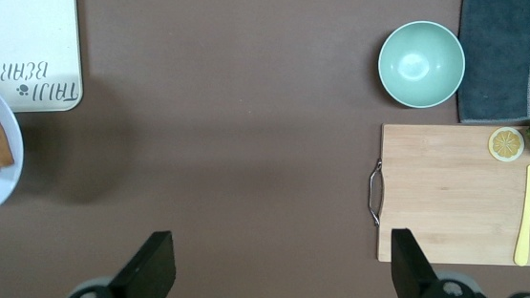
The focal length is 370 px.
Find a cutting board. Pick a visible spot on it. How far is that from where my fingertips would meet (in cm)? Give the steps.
Where the fingertips would meet: pixel (283, 235), depth ≈ 16.4 cm
Cutting board: pixel (458, 185), depth ≈ 61.8 cm
Forward = object depth - fingertip depth = 61.8 - 16.4 = 45.4 cm
Right of the fingertips ≈ 26.4 cm
Down from the fingertips ≈ 8.3 cm
Total distance = sqrt(forward^2 + right^2 + down^2) = sqrt(45.4^2 + 26.4^2 + 8.3^2) = 53.2 cm
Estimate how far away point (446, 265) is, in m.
0.628
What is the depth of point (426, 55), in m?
0.600
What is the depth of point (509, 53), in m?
0.608
